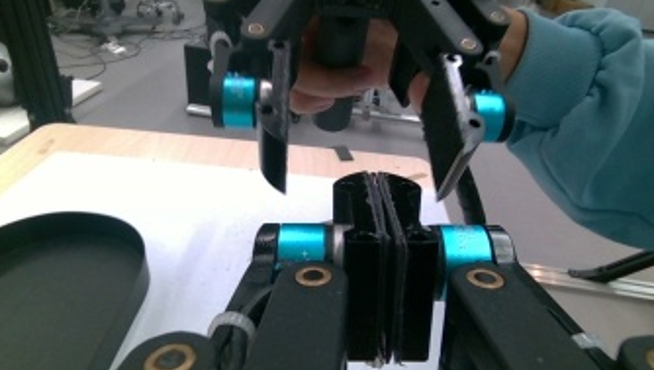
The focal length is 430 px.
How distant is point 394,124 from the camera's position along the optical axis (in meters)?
2.345

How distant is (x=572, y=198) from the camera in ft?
0.934

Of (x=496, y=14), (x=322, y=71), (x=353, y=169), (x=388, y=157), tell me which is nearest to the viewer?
(x=496, y=14)

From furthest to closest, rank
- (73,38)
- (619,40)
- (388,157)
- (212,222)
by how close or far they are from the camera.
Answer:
1. (73,38)
2. (388,157)
3. (212,222)
4. (619,40)

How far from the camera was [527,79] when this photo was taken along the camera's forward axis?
0.837 feet

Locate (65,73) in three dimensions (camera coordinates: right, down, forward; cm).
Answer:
(-147.6, -63.0, 240.4)

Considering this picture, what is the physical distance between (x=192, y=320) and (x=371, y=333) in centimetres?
30.4

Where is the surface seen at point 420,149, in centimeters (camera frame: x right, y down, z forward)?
(46.2, -17.5, 211.2)

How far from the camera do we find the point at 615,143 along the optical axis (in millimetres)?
250

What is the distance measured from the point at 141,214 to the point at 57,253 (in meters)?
0.087

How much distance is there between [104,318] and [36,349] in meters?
0.048

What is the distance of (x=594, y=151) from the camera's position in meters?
0.259

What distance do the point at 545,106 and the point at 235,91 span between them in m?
0.207

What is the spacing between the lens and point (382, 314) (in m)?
0.084

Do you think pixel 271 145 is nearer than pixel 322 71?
Yes

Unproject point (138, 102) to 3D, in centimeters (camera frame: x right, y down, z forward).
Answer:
(-96.9, -42.2, 218.7)

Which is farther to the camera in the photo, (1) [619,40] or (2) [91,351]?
(2) [91,351]

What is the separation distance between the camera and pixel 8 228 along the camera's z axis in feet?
1.253

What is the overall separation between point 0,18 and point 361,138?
1460 mm

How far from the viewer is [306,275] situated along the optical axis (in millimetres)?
73

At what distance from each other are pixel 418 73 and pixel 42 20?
1328mm

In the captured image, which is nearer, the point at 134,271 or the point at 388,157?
the point at 134,271

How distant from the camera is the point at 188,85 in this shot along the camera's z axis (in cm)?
209.1
